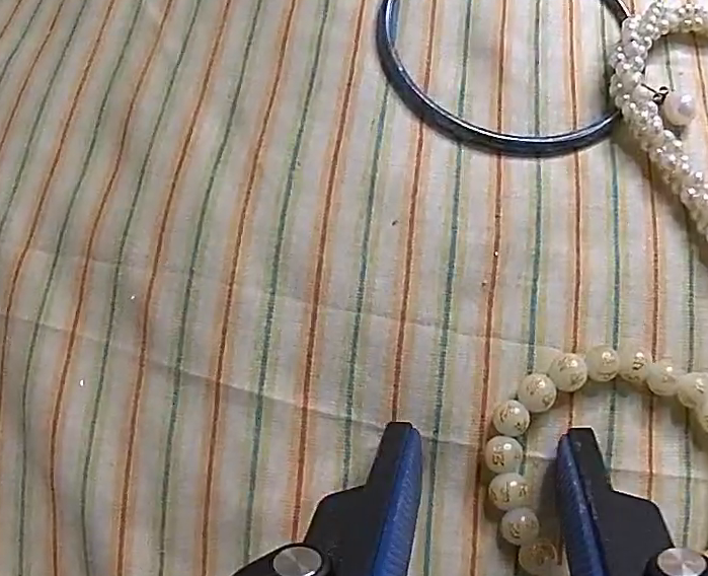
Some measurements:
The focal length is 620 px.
1. How far away from the viewer does point [281, 180] sit?
A: 13.9 centimetres
B: 9.6 centimetres
A: 13.9 centimetres
2. Is point [338, 12] or point [406, 380] the nearer one?
A: point [338, 12]
B: point [406, 380]
B: point [406, 380]
3. Estimate the distance between the camera and point [683, 564].
A: 1.7 centimetres
B: 2.7 centimetres
C: 4.3 centimetres
D: 6.9 centimetres
D: 6.9 centimetres
4. Estimate depth: point [229, 507].
A: 39.1 centimetres
B: 21.7 centimetres
C: 12.0 centimetres
D: 6.7 centimetres
C: 12.0 centimetres
5. What distance is point [365, 374] from the camera at?
A: 12.6 centimetres
B: 38.8 centimetres
C: 22.2 centimetres
A: 12.6 centimetres
6. Distance, point [88, 324] to point [406, 380]?
A: 7.2 centimetres
B: 3.5 centimetres
A: 7.2 centimetres
7. depth of point [88, 324]
A: 8.3 centimetres
B: 5.2 centimetres
C: 21.1 centimetres
D: 13.2 centimetres
D: 13.2 centimetres
8. Based on this photo, what's the distance between point [338, 12] and point [365, 374]?
A: 15.6 centimetres
B: 9.2 centimetres
C: 5.4 centimetres
B: 9.2 centimetres
